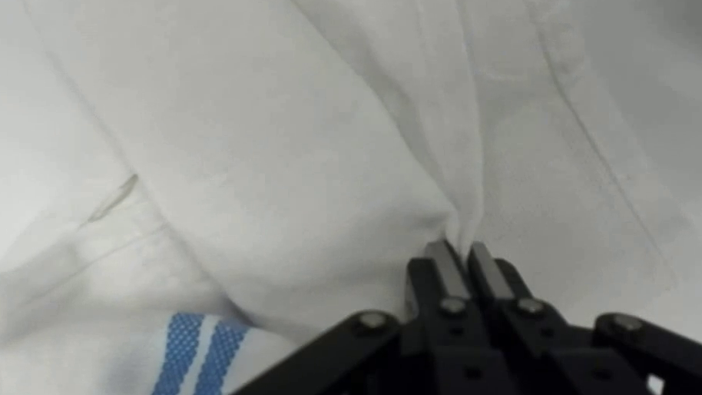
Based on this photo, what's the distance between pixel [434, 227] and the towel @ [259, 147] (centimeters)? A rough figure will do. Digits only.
6
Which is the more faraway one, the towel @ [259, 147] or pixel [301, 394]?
towel @ [259, 147]
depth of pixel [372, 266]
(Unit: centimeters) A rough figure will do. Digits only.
18
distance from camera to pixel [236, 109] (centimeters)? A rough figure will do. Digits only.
17
